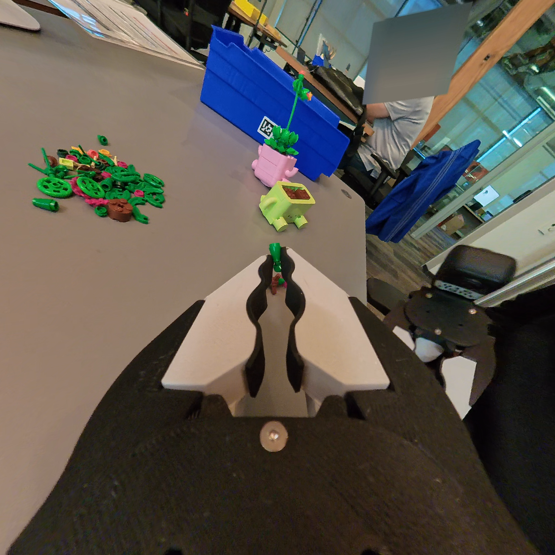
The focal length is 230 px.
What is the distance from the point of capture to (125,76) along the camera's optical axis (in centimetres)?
33.0

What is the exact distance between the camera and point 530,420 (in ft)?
0.607

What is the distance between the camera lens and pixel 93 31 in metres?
0.355

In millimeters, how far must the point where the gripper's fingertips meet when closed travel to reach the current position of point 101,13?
617

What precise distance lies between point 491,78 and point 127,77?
7021 mm

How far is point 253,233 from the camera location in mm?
272

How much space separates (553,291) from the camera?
10.27 inches

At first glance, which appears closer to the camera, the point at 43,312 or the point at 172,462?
the point at 172,462

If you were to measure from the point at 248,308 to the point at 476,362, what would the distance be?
24.5 cm

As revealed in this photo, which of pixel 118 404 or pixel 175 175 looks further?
pixel 175 175

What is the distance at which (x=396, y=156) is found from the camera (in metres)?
1.704

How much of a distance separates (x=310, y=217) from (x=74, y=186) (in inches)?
11.70

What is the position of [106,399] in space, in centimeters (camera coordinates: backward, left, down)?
(-6.1, 4.5, 3.2)

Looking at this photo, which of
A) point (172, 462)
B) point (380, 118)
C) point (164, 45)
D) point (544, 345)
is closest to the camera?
point (172, 462)

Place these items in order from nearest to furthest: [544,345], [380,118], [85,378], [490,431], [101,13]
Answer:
[85,378]
[490,431]
[544,345]
[101,13]
[380,118]

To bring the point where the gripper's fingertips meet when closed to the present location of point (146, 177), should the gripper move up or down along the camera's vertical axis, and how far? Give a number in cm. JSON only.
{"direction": "up", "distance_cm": 8.2}

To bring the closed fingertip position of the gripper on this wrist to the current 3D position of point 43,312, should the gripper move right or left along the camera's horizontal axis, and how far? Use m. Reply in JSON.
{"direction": "left", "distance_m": 0.125}

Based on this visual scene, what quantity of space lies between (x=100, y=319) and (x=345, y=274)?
28.5 centimetres

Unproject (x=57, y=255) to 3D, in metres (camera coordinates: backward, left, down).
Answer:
(-0.145, 0.137, -0.014)

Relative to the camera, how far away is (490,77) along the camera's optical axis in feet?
14.841

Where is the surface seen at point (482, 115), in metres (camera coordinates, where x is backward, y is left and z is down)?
(-4.753, -4.180, -3.307)

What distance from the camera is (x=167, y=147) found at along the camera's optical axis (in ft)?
0.921

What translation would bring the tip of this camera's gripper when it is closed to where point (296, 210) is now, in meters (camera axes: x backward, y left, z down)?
(-0.151, -0.025, -0.073)

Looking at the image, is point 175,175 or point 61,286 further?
point 175,175

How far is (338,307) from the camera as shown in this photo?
92 mm

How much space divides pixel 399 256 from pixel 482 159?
429.3cm

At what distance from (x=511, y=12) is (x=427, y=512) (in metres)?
3.264
